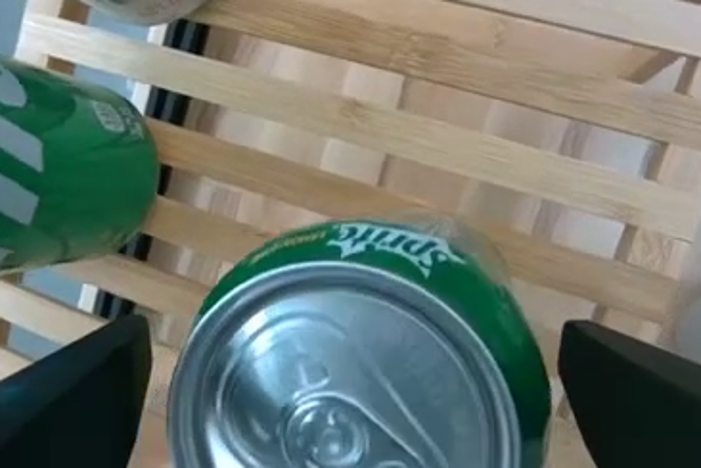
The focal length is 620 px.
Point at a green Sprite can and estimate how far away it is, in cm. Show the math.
Position in the image: (353, 392)
Opposite edges: (169, 397), (550, 397)
Size in pixels = 550 − 169 = 381 px
Physical size ≈ 5.9 cm
Depth = focal length × physical size / size in pixels = 620 × 5.9 / 381 = 9.6 cm
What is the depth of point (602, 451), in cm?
9.3
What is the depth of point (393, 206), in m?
0.209
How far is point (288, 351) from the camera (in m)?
0.094
